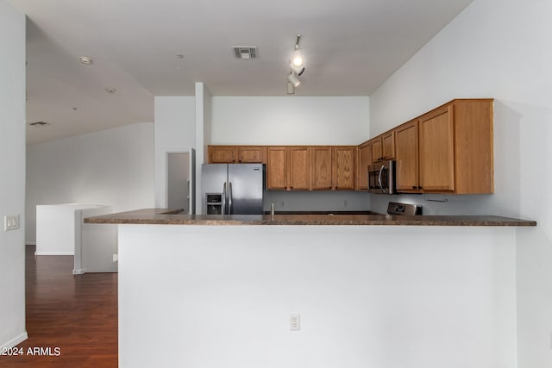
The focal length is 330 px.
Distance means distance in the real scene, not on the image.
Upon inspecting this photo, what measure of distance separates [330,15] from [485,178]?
188 centimetres

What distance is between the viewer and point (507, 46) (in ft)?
7.55

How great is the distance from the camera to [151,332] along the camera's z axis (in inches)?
93.6

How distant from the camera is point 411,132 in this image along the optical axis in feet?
10.2

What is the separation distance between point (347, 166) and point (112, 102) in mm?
4344

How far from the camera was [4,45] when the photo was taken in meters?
2.77

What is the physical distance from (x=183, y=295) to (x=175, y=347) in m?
0.38

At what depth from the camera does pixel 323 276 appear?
2.37m

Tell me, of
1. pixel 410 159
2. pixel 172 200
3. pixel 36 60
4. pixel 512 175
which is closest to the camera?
pixel 512 175

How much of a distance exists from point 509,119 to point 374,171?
2.00 metres

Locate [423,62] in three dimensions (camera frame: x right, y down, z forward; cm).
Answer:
(162, -133, 357)

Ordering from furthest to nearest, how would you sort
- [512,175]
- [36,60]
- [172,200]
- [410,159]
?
[172,200] > [36,60] > [410,159] > [512,175]

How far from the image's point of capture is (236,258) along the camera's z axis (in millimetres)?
2379

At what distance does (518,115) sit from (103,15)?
3417mm

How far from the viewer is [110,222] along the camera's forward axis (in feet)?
7.23

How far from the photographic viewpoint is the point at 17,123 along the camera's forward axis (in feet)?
9.54

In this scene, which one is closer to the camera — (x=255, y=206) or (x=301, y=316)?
(x=301, y=316)

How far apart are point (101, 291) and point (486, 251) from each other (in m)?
4.49

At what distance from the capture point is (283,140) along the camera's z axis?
18.1 ft

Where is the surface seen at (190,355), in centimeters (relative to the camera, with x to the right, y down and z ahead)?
(-62, 125, 237)

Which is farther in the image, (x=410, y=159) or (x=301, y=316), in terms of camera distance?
(x=410, y=159)

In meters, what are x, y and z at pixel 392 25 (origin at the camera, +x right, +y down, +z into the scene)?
(1.11, -1.51, 3.10)
